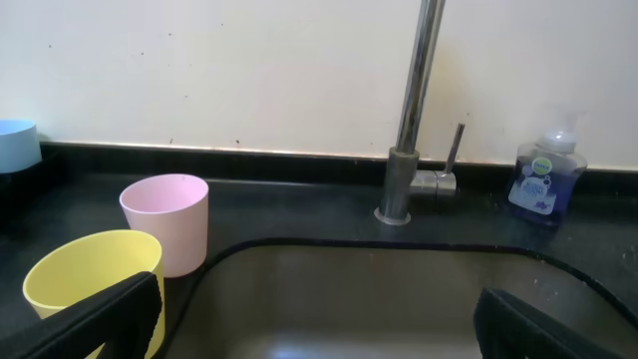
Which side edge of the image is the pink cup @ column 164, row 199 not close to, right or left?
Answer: right
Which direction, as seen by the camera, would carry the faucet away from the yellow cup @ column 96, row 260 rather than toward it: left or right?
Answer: right
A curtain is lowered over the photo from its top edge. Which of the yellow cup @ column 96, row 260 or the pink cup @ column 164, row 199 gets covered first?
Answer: the pink cup
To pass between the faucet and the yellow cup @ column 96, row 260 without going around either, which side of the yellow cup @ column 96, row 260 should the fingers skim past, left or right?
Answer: right
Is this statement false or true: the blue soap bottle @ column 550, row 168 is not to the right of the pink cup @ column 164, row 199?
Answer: false
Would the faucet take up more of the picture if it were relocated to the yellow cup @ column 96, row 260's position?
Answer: yes
